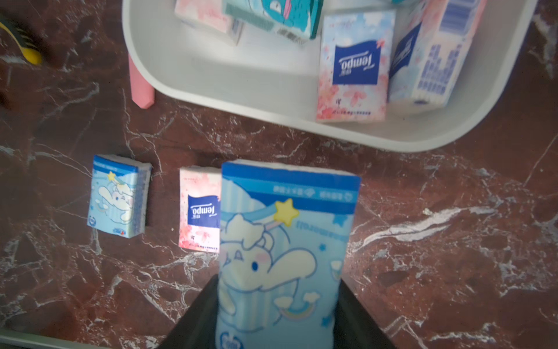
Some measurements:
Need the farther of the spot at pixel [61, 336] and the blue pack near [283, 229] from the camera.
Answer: spot at pixel [61, 336]
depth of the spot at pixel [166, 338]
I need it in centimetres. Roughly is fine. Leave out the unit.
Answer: 6
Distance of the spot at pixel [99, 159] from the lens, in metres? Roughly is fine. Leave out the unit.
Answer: 0.20
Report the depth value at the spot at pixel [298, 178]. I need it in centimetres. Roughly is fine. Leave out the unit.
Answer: 7
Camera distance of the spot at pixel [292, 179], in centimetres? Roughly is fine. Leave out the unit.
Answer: 7
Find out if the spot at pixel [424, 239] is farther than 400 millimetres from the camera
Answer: Nope.
